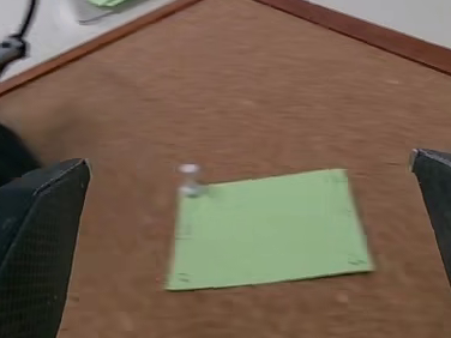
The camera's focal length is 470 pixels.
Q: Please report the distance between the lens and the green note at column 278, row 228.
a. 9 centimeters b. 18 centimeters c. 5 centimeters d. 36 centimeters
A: b
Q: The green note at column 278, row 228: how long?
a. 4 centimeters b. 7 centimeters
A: b
